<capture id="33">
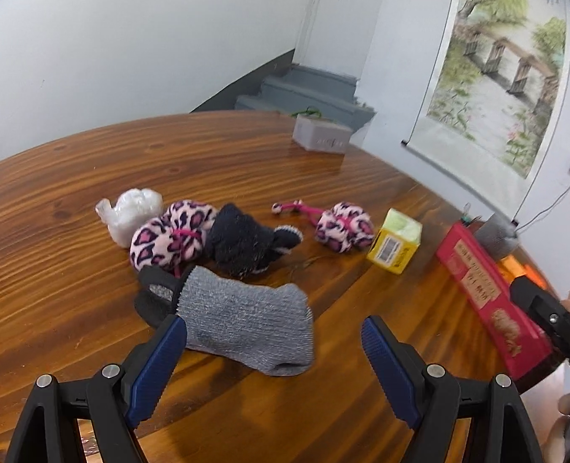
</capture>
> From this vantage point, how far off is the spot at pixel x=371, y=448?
0.118 m.
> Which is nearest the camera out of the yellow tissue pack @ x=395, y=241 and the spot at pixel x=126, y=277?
The spot at pixel x=126, y=277.
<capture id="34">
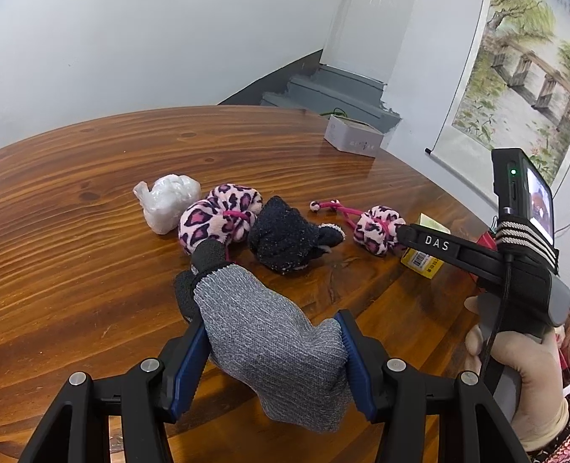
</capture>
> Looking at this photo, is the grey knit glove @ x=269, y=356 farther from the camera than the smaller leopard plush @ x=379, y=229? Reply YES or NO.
NO.
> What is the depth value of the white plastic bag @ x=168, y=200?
0.202 m.
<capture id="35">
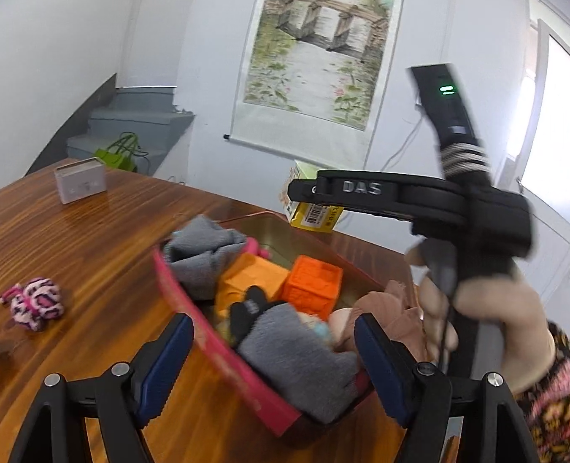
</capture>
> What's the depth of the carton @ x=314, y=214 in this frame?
0.225 m.
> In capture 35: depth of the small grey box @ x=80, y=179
0.387 m.
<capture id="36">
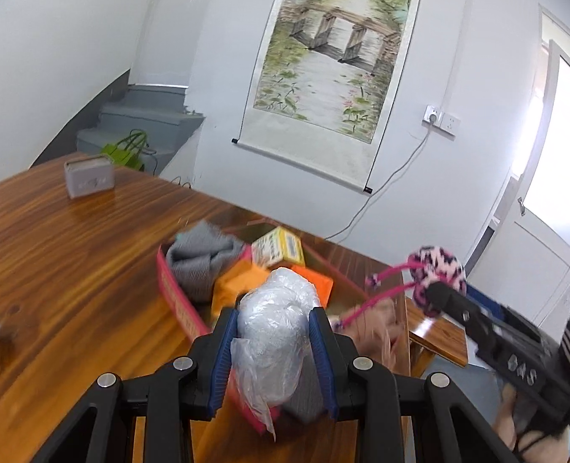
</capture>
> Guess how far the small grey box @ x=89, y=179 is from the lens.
0.411 m.
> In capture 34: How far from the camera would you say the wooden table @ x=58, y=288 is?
0.141 m.
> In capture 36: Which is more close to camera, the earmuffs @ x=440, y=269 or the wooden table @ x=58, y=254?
The earmuffs.
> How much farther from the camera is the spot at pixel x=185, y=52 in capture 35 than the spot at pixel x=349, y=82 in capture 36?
0.182 m.
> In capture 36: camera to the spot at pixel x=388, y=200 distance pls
1.190 m.
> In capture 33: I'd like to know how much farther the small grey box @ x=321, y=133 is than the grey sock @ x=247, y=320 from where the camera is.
0.372 m.
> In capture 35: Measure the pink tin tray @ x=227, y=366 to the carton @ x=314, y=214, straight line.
0.145 m.
